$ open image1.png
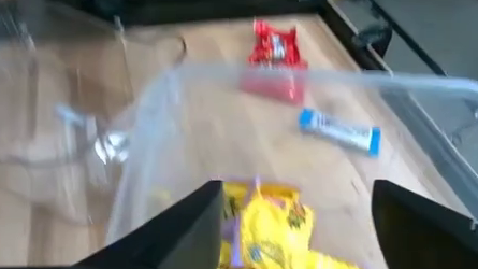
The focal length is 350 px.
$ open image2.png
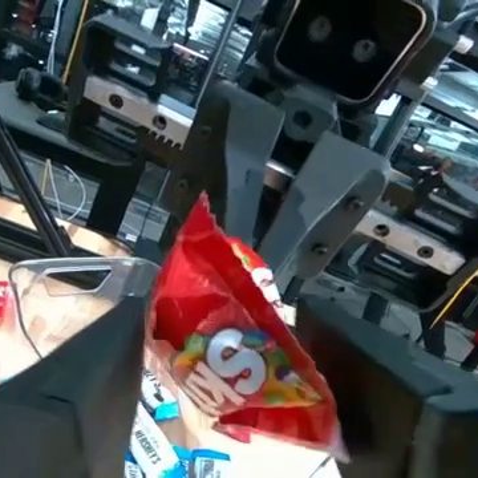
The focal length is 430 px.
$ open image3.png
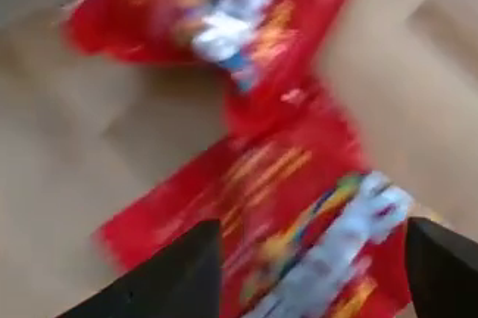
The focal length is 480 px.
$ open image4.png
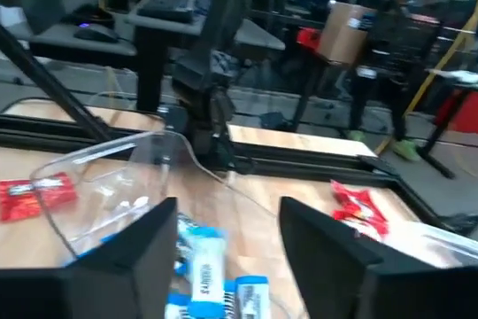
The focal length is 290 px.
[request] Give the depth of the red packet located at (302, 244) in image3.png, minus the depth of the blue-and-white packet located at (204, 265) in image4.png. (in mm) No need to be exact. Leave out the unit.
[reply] -174
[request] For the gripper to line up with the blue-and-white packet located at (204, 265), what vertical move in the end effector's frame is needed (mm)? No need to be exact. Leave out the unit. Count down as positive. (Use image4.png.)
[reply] 152
